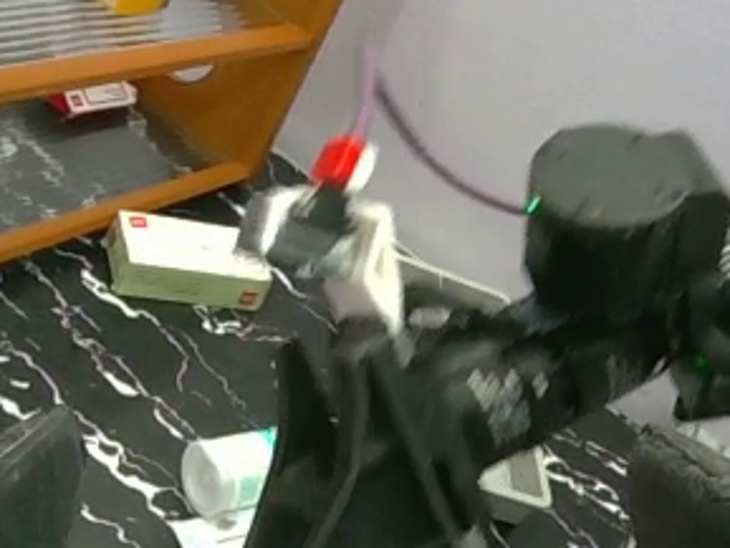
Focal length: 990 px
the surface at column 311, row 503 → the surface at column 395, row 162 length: 564 mm
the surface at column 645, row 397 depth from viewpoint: 910 mm
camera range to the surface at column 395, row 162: 933 mm
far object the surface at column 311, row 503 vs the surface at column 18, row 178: the surface at column 18, row 178
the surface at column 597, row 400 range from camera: 395 mm
